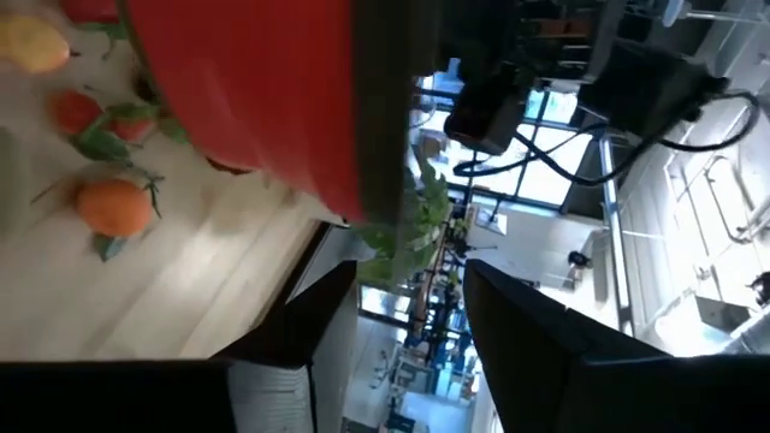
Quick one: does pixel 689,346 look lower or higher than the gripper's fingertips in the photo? lower
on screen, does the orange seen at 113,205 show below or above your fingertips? above
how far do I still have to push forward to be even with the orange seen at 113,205 about 15.4 centimetres
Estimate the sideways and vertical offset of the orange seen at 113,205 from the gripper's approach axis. 19.4 centimetres left, 3.1 centimetres down
